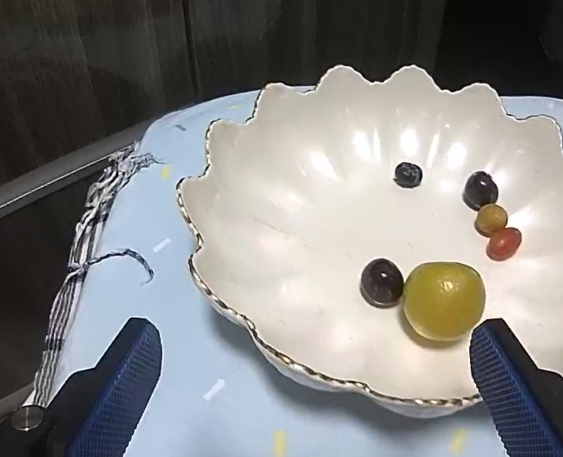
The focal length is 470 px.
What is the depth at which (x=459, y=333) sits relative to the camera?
0.242 metres

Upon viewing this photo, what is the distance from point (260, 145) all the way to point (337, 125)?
69 millimetres

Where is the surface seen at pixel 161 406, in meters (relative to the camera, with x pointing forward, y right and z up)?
(0.243, -0.068, -0.099)

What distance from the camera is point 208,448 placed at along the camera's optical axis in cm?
22.7

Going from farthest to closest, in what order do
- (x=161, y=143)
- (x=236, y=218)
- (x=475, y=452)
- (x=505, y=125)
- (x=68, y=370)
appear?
(x=161, y=143), (x=505, y=125), (x=236, y=218), (x=68, y=370), (x=475, y=452)

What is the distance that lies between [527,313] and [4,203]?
51.2cm

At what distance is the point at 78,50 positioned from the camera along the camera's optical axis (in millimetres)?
414

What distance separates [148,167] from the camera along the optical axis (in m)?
0.378

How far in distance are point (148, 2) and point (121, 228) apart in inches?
9.83

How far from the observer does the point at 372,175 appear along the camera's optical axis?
0.361 m

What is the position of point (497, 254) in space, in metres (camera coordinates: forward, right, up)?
(0.298, 0.148, -0.019)

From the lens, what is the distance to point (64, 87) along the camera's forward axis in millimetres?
431

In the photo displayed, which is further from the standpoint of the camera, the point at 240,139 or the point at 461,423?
the point at 240,139

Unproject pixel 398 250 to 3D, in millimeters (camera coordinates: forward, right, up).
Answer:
(313, 80, -15)

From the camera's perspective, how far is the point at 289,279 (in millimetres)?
295

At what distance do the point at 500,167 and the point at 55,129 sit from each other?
1.425ft

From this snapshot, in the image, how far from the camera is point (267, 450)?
22.7 cm

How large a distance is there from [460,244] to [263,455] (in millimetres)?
196

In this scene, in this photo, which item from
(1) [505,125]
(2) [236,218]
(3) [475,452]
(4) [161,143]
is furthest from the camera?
(4) [161,143]

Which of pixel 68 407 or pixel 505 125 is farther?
pixel 505 125

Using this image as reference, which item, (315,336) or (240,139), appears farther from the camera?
(240,139)

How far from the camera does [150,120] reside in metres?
0.520

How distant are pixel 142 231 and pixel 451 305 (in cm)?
21.6
